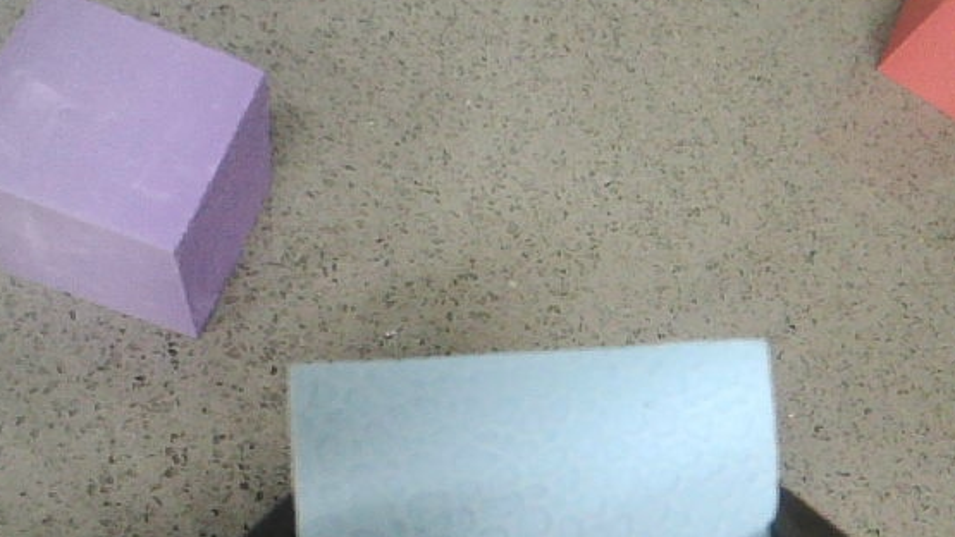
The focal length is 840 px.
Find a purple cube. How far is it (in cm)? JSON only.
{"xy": [131, 141], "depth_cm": 21.3}
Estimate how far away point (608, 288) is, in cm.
30.7
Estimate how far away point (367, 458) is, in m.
0.098
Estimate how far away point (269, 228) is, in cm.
27.9
